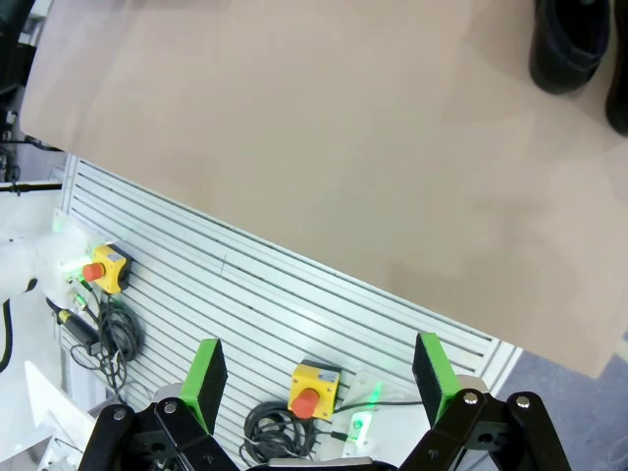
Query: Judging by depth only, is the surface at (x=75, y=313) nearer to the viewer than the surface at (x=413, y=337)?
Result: No
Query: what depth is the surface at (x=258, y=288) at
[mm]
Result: 614
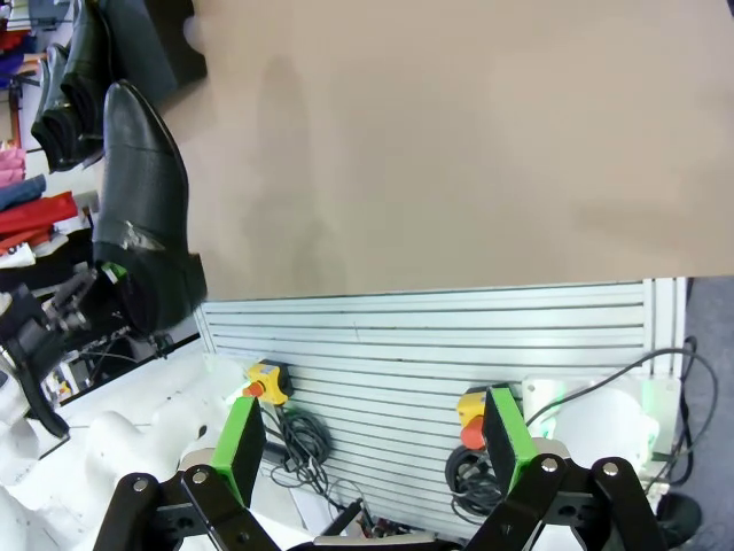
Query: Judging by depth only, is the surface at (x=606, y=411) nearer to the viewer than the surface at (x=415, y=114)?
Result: No
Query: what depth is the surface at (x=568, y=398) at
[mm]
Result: 518
